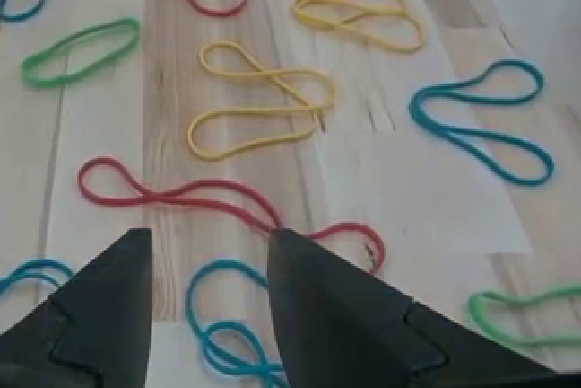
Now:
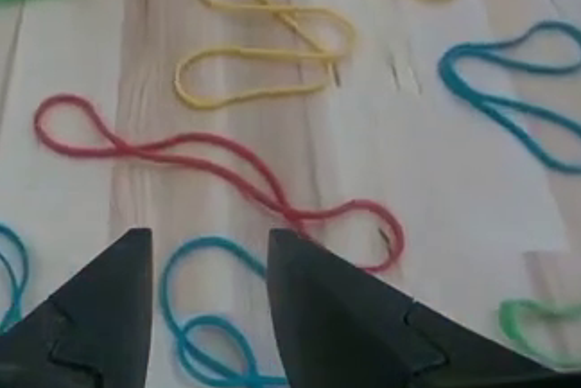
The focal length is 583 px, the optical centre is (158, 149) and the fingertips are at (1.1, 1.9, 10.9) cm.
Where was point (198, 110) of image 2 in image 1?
[208, 161]
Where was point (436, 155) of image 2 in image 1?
[410, 180]
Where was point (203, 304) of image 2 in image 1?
[221, 313]
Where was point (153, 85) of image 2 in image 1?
[171, 144]
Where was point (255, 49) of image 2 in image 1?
[252, 107]
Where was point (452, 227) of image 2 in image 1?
[426, 238]
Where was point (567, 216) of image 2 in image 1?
[527, 221]
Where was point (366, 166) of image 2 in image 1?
[350, 194]
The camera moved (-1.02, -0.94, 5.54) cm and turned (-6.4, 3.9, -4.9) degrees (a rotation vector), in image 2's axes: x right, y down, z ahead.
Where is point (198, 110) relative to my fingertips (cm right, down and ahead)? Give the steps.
Same point in image 1: (208, 161)
Lens distortion: small
Without the rotation = (208, 161) rotated by (6.4, -3.9, 4.9) degrees = (170, 98)
Parallax in x = 170 - 198 = -28 px
Pixels from centre = 170 - 158 = 12 px
Depth = (focal length * move right - pixels from centre * move ahead) / parallax = (583 * (-1.02) - 12 * 5.54) / (-28) = (-594.66 - 66.48) / (-28) = -661.14 / (-28) = 23.6 cm
Right of the camera = (x - centre x) * depth / focal length = (198 - 158) * 23.6 / 583 = 1.6 cm
Down from the camera = (y - centre y) * depth / focal length = (110 - 149) * 23.6 / 583 = -1.6 cm
Offset = (right, down, depth) - fingertips = (1.6, -1.6, 23.6) - (1.1, 1.9, 10.9) = (0.5, -3.5, 12.7) cm
Would closing now pinch that exact spot? no
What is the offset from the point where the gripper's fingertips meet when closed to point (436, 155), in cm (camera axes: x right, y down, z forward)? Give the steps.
Same point in image 1: (410, 180)
Lens distortion: small
Without the rotation = (410, 180) rotated by (6.4, -3.9, 4.9) degrees = (363, 134)
Parallax in x = 363 - 436 = -73 px
Pixels from centre = 363 - 158 = 205 px
Depth = (focal length * move right - pixels from centre * move ahead) / parallax = (583 * (-1.02) - 205 * 5.54) / (-73) = (-594.66 - 1135.7) / (-73) = -1730.36 / (-73) = 23.7 cm
Right of the camera = (x - centre x) * depth / focal length = (436 - 158) * 23.7 / 583 = 11.3 cm
Down from the camera = (y - centre y) * depth / focal length = (155 - 149) * 23.7 / 583 = 0.2 cm
Offset = (right, down, depth) - fingertips = (11.3, 0.2, 23.7) - (1.1, 1.9, 10.9) = (10.2, -1.7, 12.8) cm
Would closing now pinch that exact spot? no
